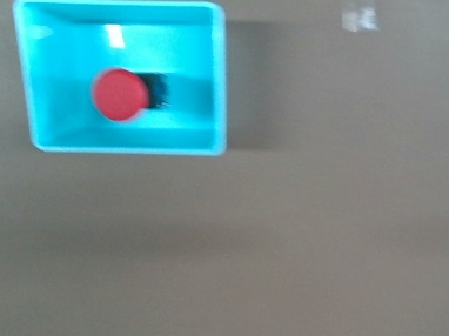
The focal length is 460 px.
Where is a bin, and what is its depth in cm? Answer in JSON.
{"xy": [201, 74], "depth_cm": 40.1}
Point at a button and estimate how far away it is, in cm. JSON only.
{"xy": [120, 95], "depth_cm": 33.0}
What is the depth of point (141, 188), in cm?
43.2
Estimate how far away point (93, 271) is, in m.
0.456
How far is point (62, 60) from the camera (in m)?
0.375
